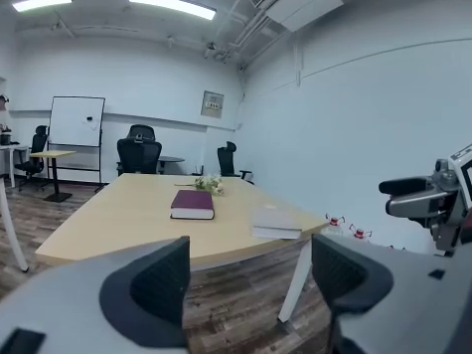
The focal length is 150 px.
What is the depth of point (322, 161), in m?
1.577
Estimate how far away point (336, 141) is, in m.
1.434
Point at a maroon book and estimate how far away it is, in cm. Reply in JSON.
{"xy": [192, 205], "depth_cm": 52.9}
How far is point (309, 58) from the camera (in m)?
1.743
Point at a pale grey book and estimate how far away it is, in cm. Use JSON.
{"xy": [275, 224], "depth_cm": 47.7}
